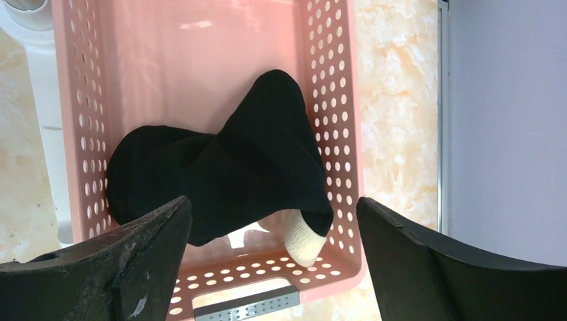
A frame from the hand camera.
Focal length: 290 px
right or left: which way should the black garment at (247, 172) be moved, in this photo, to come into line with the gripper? Right.
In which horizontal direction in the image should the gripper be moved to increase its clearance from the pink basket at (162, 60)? Right.
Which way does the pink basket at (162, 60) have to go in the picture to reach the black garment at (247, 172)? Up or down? Down.
